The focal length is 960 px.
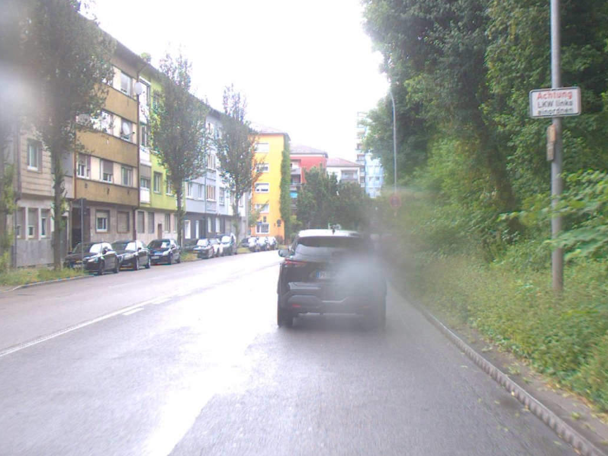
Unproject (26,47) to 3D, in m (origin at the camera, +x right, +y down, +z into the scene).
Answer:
(-10.88, -6.75, 38.12)

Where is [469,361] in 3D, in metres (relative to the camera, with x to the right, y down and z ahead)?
(2.11, 1.62, 12.09)

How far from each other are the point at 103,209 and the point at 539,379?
52204 mm

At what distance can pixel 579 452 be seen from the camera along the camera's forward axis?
691 cm

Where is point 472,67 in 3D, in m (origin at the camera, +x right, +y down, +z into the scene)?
(4.33, -3.94, 24.42)

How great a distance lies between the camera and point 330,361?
12.0 meters

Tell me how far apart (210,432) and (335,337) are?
7.11 m

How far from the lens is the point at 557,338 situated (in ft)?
32.0

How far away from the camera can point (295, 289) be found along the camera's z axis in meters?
14.9

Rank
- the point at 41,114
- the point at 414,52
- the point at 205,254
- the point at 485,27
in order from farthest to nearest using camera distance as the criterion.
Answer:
the point at 205,254 → the point at 41,114 → the point at 414,52 → the point at 485,27

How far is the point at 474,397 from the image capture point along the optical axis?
927 centimetres

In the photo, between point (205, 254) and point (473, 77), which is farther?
point (205, 254)

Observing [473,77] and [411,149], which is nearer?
[473,77]

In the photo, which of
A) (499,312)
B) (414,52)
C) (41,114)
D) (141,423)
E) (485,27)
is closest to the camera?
(141,423)

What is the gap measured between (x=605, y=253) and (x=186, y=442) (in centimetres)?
390

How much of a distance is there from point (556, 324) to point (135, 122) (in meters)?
58.1

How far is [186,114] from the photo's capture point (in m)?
63.3

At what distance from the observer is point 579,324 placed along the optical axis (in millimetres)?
9679

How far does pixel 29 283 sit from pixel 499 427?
87.0 ft

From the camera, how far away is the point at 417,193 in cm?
5330

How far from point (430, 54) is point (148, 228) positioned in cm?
4785

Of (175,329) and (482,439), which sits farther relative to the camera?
(175,329)

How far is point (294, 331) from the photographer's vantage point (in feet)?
51.2
